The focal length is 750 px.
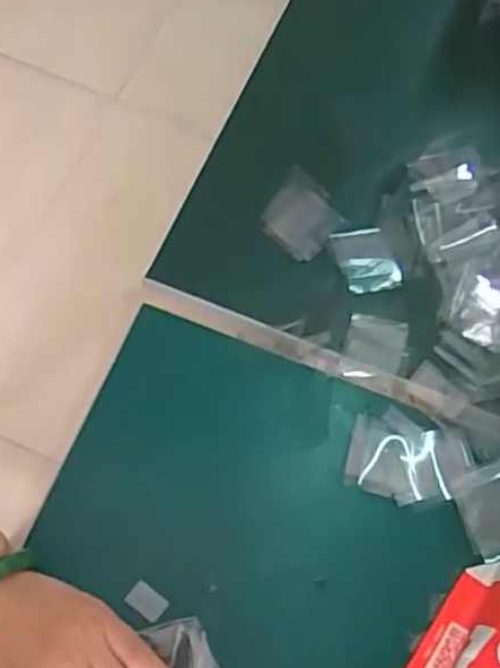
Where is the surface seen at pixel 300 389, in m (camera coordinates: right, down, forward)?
(0.044, 0.051, 0.657)

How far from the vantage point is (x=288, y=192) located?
74.9 cm

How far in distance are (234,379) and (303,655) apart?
0.772 ft

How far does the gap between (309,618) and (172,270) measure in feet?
1.212

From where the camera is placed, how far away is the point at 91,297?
1.494m

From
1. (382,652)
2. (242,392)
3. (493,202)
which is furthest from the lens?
(493,202)

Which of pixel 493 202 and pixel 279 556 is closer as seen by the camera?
pixel 279 556

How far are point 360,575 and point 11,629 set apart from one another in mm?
310

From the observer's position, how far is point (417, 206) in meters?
0.740

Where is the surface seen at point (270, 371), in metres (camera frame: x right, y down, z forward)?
(0.017, 0.035, 0.663)

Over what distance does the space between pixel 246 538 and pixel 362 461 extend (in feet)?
0.394

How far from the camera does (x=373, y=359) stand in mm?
695

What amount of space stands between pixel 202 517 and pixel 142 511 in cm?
4.9

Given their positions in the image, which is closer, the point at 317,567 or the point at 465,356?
the point at 317,567

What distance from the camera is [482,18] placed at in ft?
3.023

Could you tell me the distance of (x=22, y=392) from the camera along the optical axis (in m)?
1.475

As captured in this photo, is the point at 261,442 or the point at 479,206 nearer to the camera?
the point at 261,442

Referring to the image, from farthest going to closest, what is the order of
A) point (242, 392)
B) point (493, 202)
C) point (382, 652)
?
point (493, 202), point (242, 392), point (382, 652)

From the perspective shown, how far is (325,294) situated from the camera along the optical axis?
72.7 centimetres

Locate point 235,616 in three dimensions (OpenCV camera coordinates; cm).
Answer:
(-1.2, 23.0, 58.9)

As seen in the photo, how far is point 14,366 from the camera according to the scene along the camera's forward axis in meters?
1.457

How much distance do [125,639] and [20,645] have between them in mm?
58

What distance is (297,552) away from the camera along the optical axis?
60.8 centimetres
